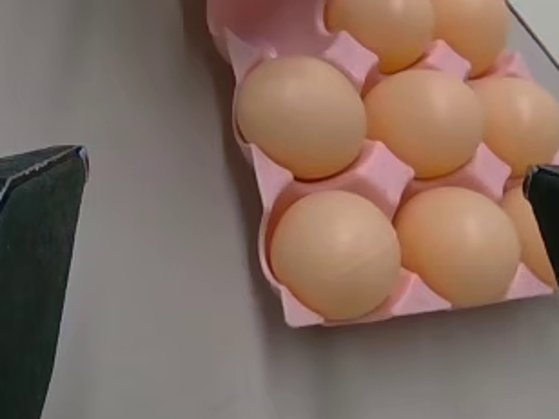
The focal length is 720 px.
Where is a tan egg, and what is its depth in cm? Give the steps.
Position in the image: (458, 238)
Edges: (409, 201), (509, 284)
Span in the image = sqrt((509 - 409)^2 + (284 - 201)^2) = 130 px
Actual span ≈ 4.1 cm
Distance = focal length * actual span / span in the image = 720 * 4.1 / 130 = 22.7 cm
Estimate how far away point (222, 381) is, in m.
0.212
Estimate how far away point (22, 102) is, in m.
0.238
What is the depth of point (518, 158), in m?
0.266
